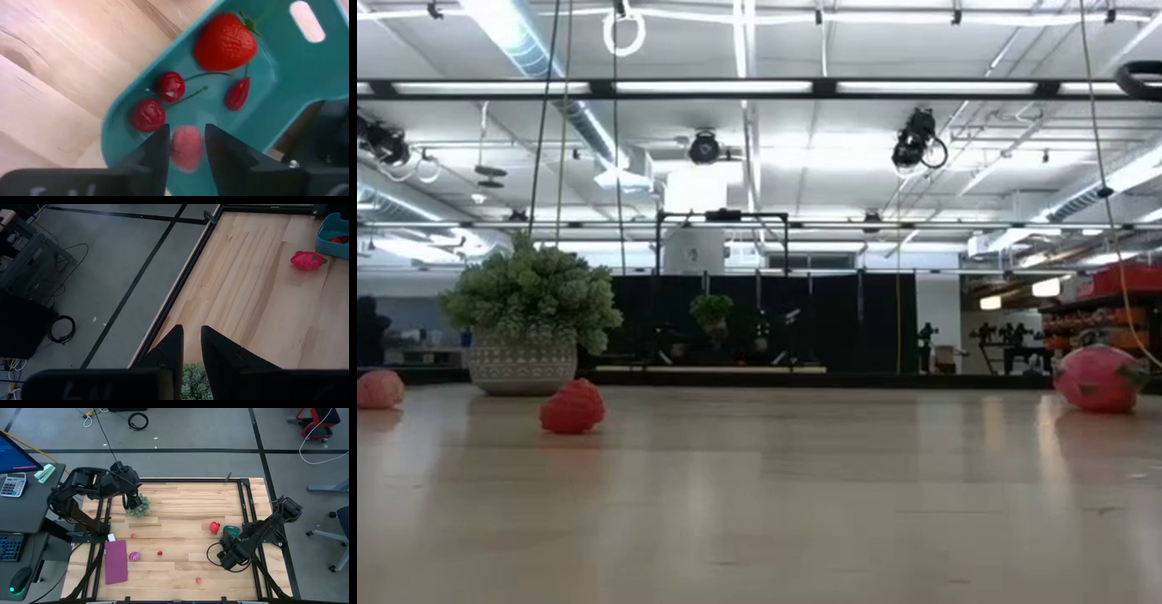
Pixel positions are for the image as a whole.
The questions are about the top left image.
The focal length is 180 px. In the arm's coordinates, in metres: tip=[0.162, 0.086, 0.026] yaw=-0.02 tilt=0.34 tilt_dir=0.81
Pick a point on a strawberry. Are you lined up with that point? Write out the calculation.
Strawberry: pixel (224, 42)
Spot straight below the gripper: (175, 116)
Error right in the picture: about 0.029 m
Error up in the picture: about 0.056 m
Picture right, in the arm's axes = (cos(yaw), sin(yaw)) = (cos(-0.02), sin(-0.02)) = (1.000, -0.020)
Picture up, in the arm's axes = (-sin(yaw), cos(yaw)) = (0.020, 1.000)
Move = error right * picture right + error up * picture up = 0.029 * (1.000, -0.020) + 0.056 * (0.020, 1.000) = (0.030, 0.055) m
New position = tip + move = (0.162, 0.086) + (0.030, 0.055) = (0.192, 0.141) m
Length of the move = sqrt(0.030^2 + 0.055^2) = 0.063 m
Lined up (within 0.02 m)? 0.063 >= 0.02, so no
